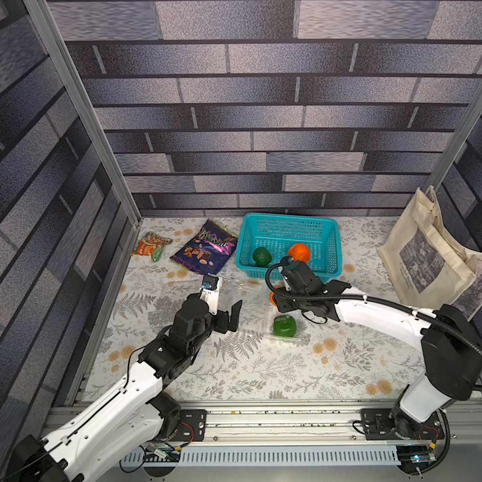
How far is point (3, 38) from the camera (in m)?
0.624
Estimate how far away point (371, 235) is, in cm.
117.9
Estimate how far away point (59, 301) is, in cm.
80.2
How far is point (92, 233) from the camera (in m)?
0.970
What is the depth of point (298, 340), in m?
0.888
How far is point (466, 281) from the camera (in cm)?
71.6
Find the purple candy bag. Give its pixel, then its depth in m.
(207, 251), 1.055 m
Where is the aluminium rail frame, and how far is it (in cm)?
(307, 442), 75.1 cm
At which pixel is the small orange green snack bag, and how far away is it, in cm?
(152, 245), 109.1 cm
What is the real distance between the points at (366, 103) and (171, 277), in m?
0.875
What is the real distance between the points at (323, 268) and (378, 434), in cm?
52.4
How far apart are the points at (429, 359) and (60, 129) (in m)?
1.032
